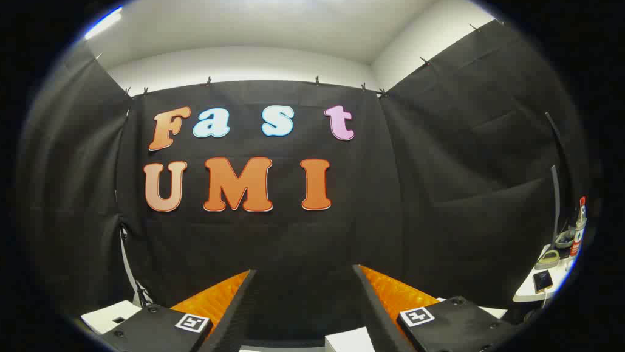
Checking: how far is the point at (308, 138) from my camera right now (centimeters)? 120.8 cm.
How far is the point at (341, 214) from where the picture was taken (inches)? 43.9 in.
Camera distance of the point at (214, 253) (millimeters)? 936 mm.
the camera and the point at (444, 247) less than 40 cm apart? Nope.
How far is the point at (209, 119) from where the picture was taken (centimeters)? 112.7 cm.
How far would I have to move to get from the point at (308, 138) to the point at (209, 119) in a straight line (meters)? 0.664 m.
